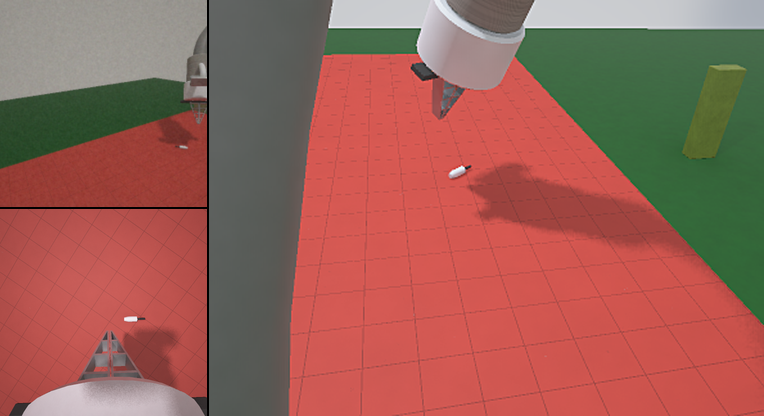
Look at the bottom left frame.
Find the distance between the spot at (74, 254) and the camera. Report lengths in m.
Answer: About 0.20 m.
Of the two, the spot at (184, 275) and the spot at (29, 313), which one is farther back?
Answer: The farther one is the spot at (29, 313).
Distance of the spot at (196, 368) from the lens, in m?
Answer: It's about 0.20 m away.
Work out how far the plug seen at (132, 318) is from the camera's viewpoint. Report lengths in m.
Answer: Somewhere near 0.19 m.
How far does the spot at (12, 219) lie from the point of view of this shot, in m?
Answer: Somewhere near 0.21 m.
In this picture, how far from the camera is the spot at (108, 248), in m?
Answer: Looks like 0.20 m.
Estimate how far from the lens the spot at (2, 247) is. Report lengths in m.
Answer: It's roughly 0.21 m from the lens.
